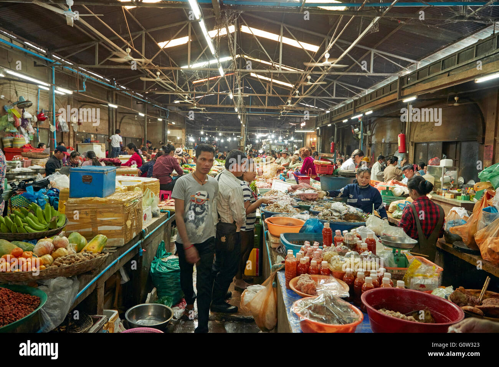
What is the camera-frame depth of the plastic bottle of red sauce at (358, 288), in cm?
182.1
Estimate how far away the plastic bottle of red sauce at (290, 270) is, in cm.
210.9
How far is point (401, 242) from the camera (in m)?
2.461
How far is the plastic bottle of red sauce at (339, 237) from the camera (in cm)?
242.0
